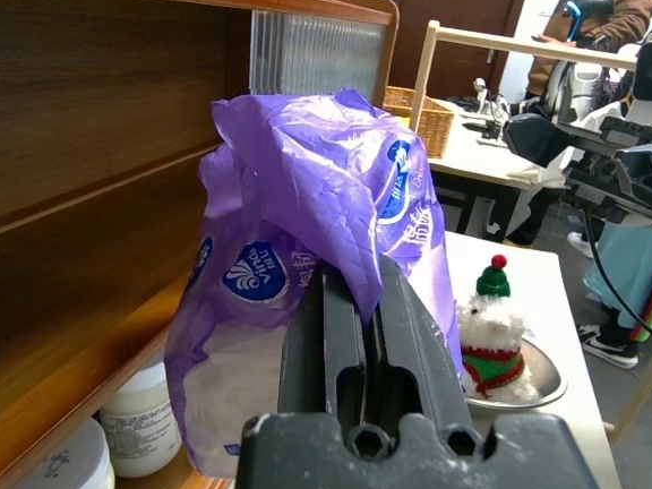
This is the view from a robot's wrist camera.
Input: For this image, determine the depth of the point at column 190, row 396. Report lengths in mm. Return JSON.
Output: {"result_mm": 125}
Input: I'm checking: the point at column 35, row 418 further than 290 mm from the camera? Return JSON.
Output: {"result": false}
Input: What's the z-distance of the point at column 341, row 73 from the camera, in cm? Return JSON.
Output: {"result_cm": 42.5}
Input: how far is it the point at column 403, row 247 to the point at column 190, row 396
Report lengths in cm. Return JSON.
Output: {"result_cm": 7.2}
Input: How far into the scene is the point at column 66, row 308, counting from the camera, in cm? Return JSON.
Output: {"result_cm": 24.1}
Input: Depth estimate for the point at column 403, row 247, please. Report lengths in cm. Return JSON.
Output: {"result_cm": 11.2}
